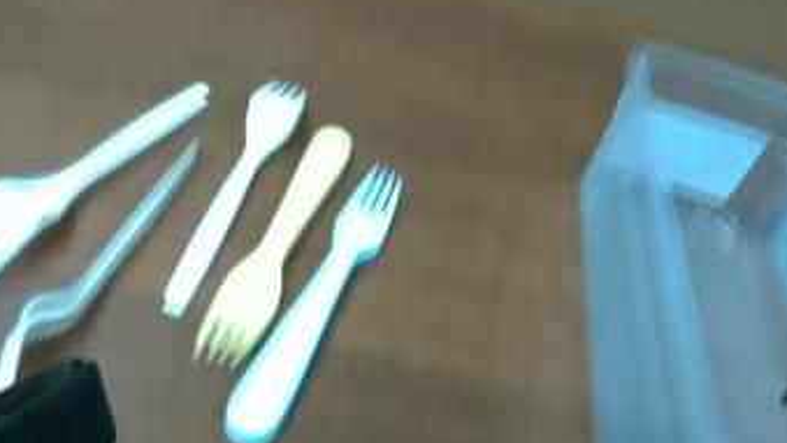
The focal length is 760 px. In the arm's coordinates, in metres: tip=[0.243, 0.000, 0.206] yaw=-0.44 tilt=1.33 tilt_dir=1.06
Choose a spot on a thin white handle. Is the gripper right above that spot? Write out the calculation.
Thin white handle: at (265, 393)
Spot straight below the gripper: below the image
Error right in the image ≈ -0.020 m
Error up in the image ≈ 0.115 m
Image right, in the arm's axes = (cos(yaw), sin(yaw)) = (cos(-0.44), sin(-0.44)) = (0.905, -0.426)
Image up, in the arm's axes = (-sin(yaw), cos(yaw)) = (0.426, 0.905)
Move = error right × image right + error up × image up = -0.020 × (0.905, -0.426) + 0.115 × (0.426, 0.905) = (0.031, 0.113) m
Target = tip + move = (0.243, 0.000) + (0.031, 0.113) = (0.274, 0.113) m
Distance to move = √(0.031² + 0.113²) = 0.117 m
Lined up (within 0.02 m)? 0.117 ≥ 0.02, so no
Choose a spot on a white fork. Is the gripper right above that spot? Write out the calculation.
White fork: at (275, 105)
Spot straight below the gripper: below the image
Error right in the image ≈ -0.052 m
Error up in the image ≈ 0.288 m
Image right, in the arm's axes = (cos(yaw), sin(yaw)) = (cos(-0.44), sin(-0.44)) = (0.905, -0.426)
Image up, in the arm's axes = (-sin(yaw), cos(yaw)) = (0.426, 0.905)
Move = error right × image right + error up × image up = -0.052 × (0.905, -0.426) + 0.288 × (0.426, 0.905) = (0.076, 0.283) m
Target = tip + move = (0.243, 0.000) + (0.076, 0.283) = (0.319, 0.283) m
Distance to move = √(0.076² + 0.283²) = 0.293 m
Lined up (within 0.02 m)? 0.293 ≥ 0.02, so no
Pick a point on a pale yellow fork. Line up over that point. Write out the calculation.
Pale yellow fork: at (249, 293)
Spot straight below the gripper: below the image
Error right in the image ≈ -0.037 m
Error up in the image ≈ 0.161 m
Image right, in the arm's axes = (cos(yaw), sin(yaw)) = (cos(-0.44), sin(-0.44)) = (0.905, -0.426)
Image up, in the arm's axes = (-sin(yaw), cos(yaw)) = (0.426, 0.905)
Move = error right × image right + error up × image up = -0.037 × (0.905, -0.426) + 0.161 × (0.426, 0.905) = (0.035, 0.161) m
Target = tip + move = (0.243, 0.000) + (0.035, 0.161) = (0.278, 0.161) m
Distance to move = √(0.035² + 0.161²) = 0.165 m
Lined up to begin with (within 0.02 m)? 0.165 ≥ 0.02, so no
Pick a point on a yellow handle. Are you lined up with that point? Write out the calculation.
Yellow handle: at (326, 154)
Spot straight below the gripper: below the image
Error right in the image ≈ -0.017 m
Error up in the image ≈ 0.263 m
Image right, in the arm's axes = (cos(yaw), sin(yaw)) = (cos(-0.44), sin(-0.44)) = (0.905, -0.426)
Image up, in the arm's axes = (-sin(yaw), cos(yaw)) = (0.426, 0.905)
Move = error right × image right + error up × image up = -0.017 × (0.905, -0.426) + 0.263 × (0.426, 0.905) = (0.097, 0.245) m
Target = tip + move = (0.243, 0.000) + (0.097, 0.245) = (0.340, 0.245) m
Distance to move = √(0.097² + 0.245²) = 0.264 m
Lined up (within 0.02 m)? 0.264 ≥ 0.02, so no
